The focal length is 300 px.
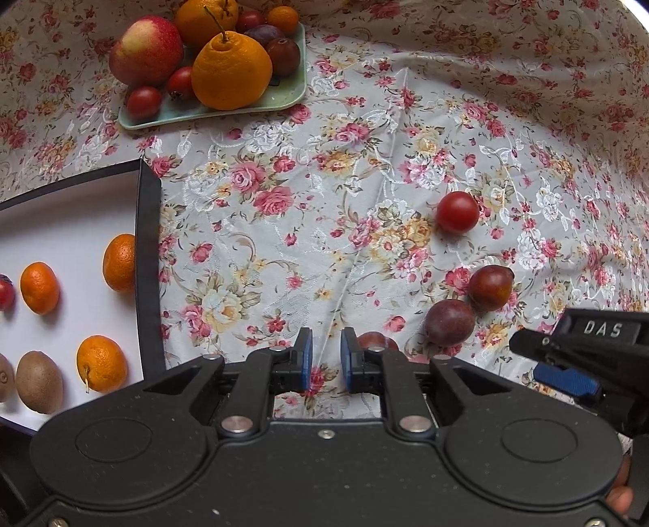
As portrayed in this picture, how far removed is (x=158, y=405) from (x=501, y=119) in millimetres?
361

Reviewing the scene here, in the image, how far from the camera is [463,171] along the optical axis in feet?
0.79

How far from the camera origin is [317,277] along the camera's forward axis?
211 mm

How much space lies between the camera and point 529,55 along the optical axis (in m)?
0.21

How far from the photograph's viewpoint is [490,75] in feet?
0.79

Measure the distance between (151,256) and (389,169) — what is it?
0.19 meters

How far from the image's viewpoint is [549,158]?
10.32 inches

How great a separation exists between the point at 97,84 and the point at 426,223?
38.4cm

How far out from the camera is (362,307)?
0.690 feet

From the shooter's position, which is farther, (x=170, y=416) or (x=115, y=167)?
(x=115, y=167)

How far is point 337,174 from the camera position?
8.94 inches

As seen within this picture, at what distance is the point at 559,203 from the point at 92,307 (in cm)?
45.1

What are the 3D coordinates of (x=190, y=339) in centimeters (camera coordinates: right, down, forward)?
(-9.7, 5.3, 19.3)

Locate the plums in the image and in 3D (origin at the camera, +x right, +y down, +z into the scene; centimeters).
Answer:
(491, 288), at (11.8, 1.8, 19.6)

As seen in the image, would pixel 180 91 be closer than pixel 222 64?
No

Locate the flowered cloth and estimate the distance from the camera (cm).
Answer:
(316, 174), 22.5 cm

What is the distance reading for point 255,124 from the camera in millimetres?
230

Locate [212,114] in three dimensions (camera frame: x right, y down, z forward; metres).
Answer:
(-0.096, -0.126, 0.219)

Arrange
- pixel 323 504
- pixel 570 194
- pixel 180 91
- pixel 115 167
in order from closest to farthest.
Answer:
pixel 323 504 < pixel 115 167 < pixel 180 91 < pixel 570 194
